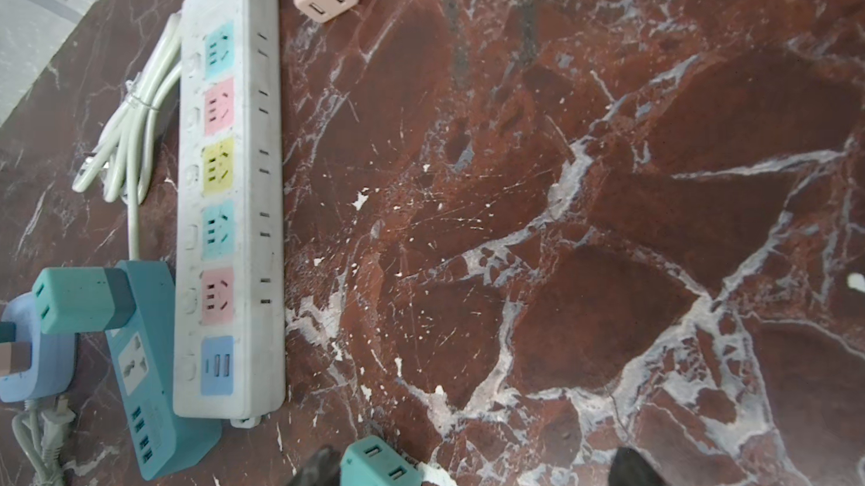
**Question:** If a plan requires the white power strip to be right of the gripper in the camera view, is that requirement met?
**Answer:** no

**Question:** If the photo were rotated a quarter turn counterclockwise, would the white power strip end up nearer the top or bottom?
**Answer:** bottom

